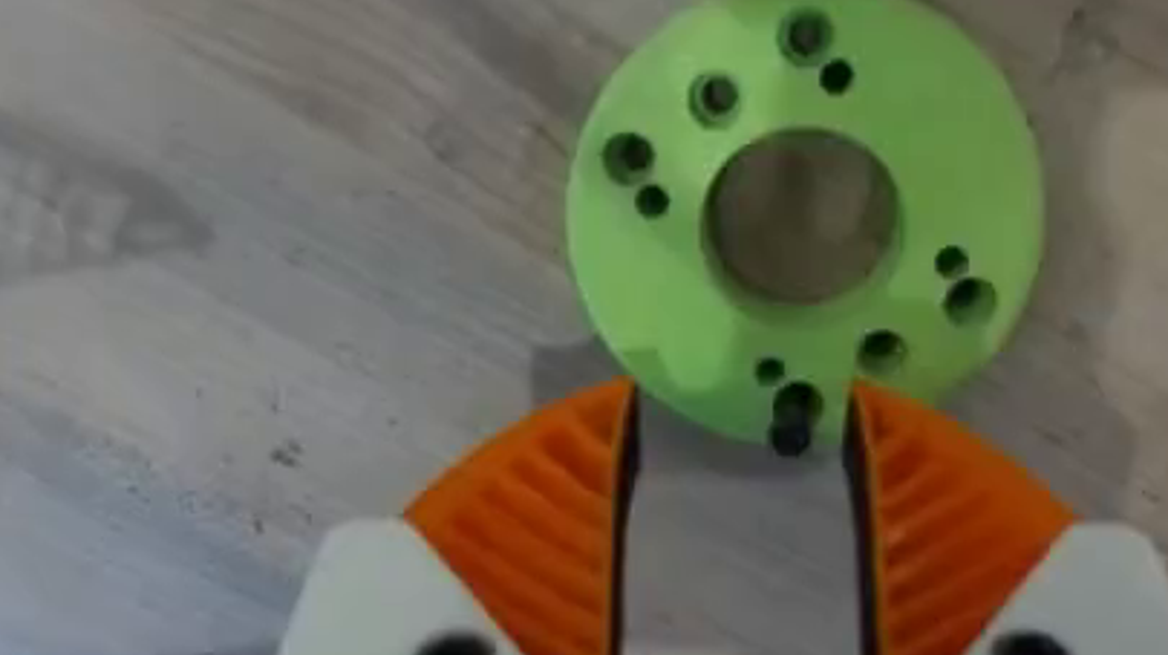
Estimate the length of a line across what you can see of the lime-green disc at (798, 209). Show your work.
True size ≈ 8.7 cm
Edges: (589, 305), (1019, 109)
Apparent size = √((1019 - 589)² + (305 - 109)²) = 473 px
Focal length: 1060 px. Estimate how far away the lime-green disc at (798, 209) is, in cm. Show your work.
Depth = focal length × true size / apparent size = 1060 × 8.7 / 473 = 19.5 cm
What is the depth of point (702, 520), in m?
0.242
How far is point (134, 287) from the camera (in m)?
0.234
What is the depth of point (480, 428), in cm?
23.9
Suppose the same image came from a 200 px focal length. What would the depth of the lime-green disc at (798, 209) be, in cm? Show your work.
Depth = focal length × true size / apparent size = 200 × 8.7 / 473 = 3.7 cm
